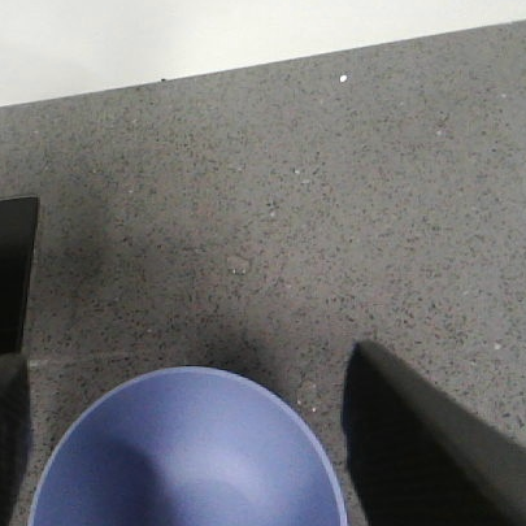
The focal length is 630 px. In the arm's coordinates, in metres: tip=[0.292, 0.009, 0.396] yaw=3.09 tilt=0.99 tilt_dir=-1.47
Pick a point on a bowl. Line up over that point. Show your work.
Bowl: at (187, 461)
Going straight down, the gripper lands: below the image
Error right in the image ≈ -0.061 m
Error up in the image ≈ 0.056 m
Image right, in the arm's axes = (cos(yaw), sin(yaw)) = (cos(3.09), sin(3.09)) = (-0.999, 0.052)
Image up, in the arm's axes = (-sin(yaw), cos(yaw)) = (-0.052, -0.999)
Move = error right · image right + error up · image up = -0.061 · (-0.999, 0.052) + 0.056 · (-0.052, -0.999) = (0.058, -0.059) m
Target = tip + move = (0.292, 0.009) + (0.058, -0.059) = (0.350, -0.050) m
Distance to move = √(0.058² + (-0.059)²) = 0.083 m
Lined up before moving (within 0.02 m)? 0.083 ≥ 0.02, so no
